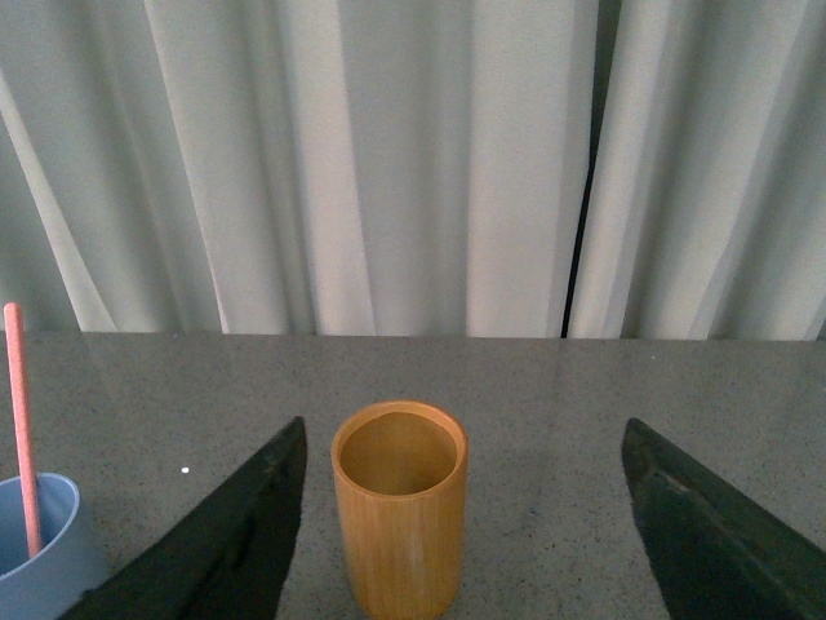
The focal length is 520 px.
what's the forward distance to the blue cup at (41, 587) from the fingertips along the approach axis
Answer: Approximately 8.6 cm.
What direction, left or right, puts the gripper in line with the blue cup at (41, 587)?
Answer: Looks like left.
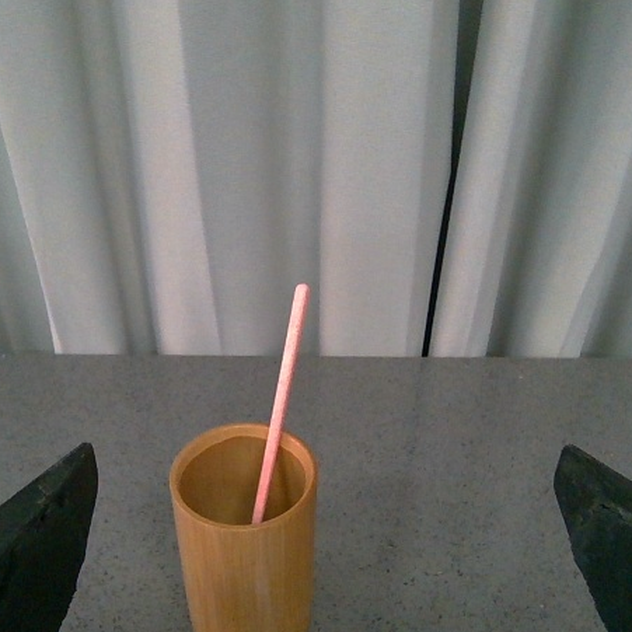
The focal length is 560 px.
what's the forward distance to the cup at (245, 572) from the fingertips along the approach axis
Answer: Approximately 11.2 cm.
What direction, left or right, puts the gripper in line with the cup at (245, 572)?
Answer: Looks like left.
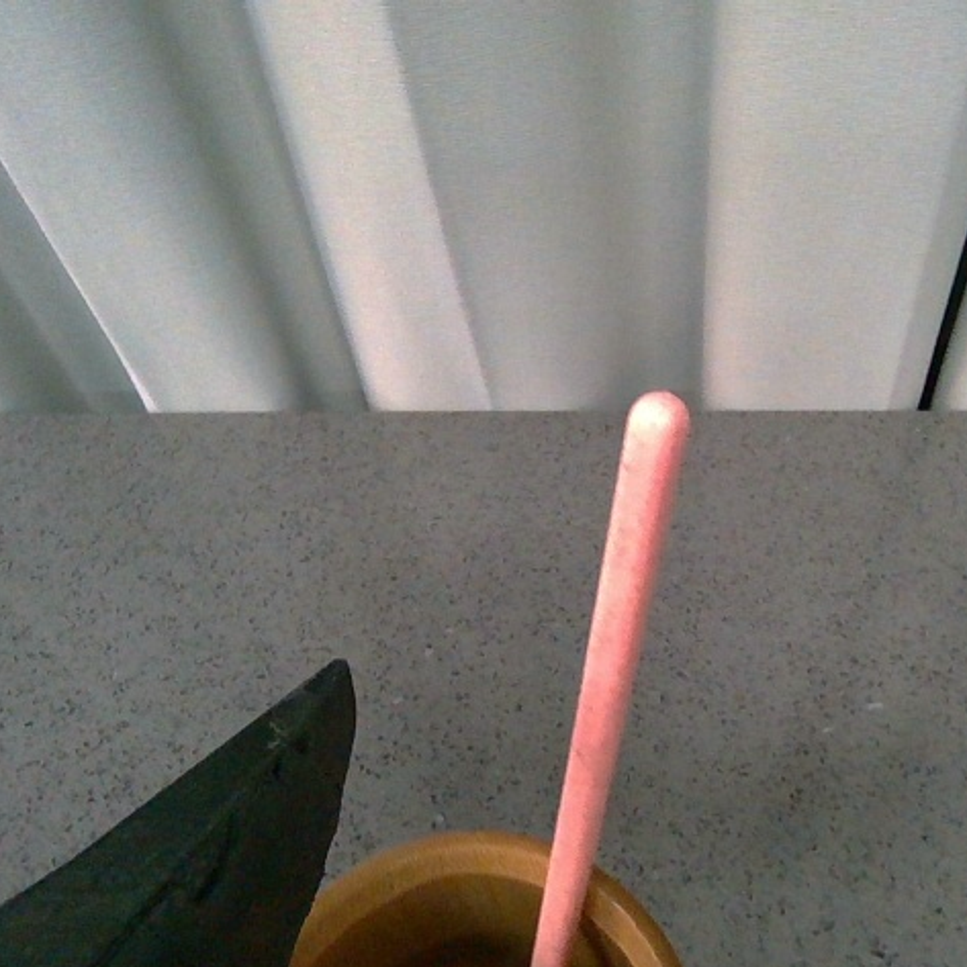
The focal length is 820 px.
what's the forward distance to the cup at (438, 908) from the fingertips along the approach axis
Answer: Approximately 1.6 cm.
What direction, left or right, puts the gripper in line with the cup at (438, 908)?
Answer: Looks like left.
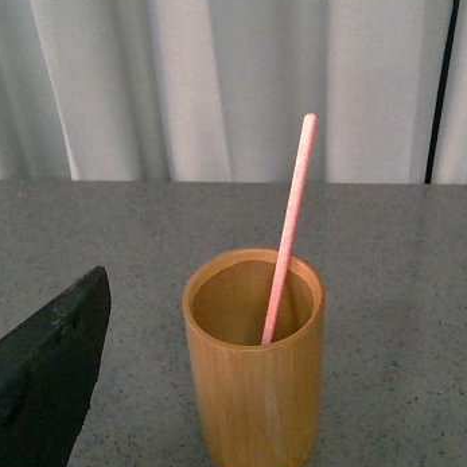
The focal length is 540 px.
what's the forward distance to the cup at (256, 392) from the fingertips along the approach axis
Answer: Approximately 11.1 cm.
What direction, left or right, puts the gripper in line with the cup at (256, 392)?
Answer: Looks like left.
